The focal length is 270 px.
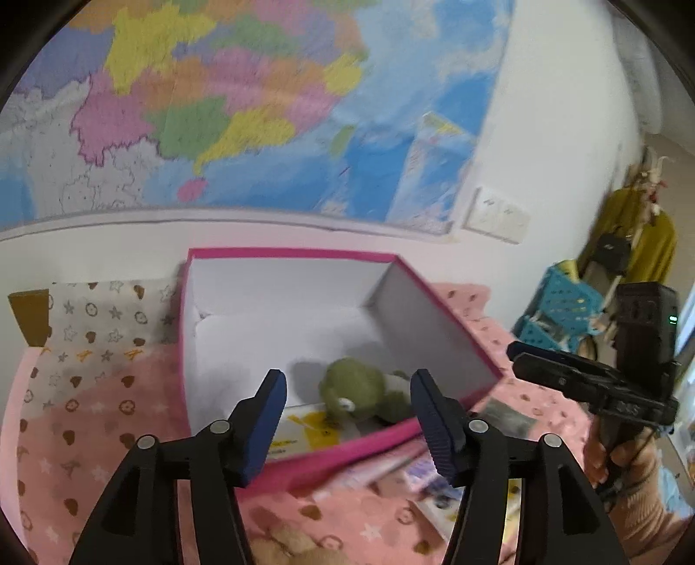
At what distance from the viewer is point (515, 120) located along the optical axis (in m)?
0.347

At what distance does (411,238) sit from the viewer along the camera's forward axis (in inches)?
17.03

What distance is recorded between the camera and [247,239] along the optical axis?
0.320 meters

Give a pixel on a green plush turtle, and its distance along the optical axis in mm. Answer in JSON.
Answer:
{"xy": [360, 391], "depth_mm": 244}

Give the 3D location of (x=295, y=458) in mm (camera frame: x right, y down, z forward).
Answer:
(-30, 86, 131)

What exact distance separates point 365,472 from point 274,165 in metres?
0.319

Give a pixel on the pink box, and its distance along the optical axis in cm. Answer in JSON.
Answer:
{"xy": [442, 312], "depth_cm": 32.6}

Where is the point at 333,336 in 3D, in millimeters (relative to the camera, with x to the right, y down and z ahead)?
(-21, 44, 373)

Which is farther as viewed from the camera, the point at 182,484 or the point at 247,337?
the point at 247,337

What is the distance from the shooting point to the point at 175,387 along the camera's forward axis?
0.239 m

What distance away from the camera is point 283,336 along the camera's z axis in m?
0.344

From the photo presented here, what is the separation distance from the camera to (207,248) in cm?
26.8

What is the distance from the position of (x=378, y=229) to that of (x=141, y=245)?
33.7 cm

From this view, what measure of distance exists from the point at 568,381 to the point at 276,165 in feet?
1.146

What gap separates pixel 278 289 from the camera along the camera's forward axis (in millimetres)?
348

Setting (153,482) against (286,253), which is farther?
(286,253)

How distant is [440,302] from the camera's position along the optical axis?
0.329m

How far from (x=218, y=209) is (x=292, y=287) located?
14.3 cm

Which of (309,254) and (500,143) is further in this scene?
(500,143)
